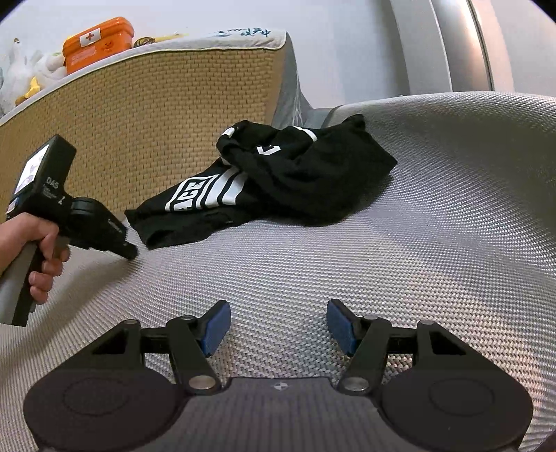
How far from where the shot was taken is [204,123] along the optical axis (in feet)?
1.646

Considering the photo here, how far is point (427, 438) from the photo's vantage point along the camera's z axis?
34 millimetres

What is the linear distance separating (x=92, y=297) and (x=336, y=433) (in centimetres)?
24.4

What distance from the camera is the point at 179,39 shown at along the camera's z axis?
1.394 ft

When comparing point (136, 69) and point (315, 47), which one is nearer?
point (136, 69)

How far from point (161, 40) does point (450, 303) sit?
807mm

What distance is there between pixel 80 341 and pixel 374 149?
1.190ft

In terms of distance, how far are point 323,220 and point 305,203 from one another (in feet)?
0.089

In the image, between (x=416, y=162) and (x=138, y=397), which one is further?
(x=416, y=162)

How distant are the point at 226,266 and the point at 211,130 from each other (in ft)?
1.364

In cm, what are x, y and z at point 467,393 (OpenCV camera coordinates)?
(4.5, 3.5, 4.3)

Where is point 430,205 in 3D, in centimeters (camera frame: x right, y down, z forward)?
(16.6, -4.6, 25.0)

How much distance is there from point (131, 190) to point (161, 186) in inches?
2.76

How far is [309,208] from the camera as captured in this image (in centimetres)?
27.9

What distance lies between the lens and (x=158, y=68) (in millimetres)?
428

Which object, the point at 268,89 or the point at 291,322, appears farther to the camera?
the point at 268,89

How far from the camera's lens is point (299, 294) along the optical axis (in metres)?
0.166

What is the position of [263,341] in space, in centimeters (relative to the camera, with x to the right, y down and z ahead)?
(-0.9, 5.0, 13.2)

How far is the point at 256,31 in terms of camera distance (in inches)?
18.52

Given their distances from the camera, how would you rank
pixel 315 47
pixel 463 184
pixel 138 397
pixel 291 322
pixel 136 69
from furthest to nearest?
1. pixel 315 47
2. pixel 136 69
3. pixel 463 184
4. pixel 291 322
5. pixel 138 397

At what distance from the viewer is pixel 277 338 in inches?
5.22

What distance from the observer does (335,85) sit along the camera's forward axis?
70.6cm

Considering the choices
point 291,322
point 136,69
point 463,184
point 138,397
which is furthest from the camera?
point 136,69
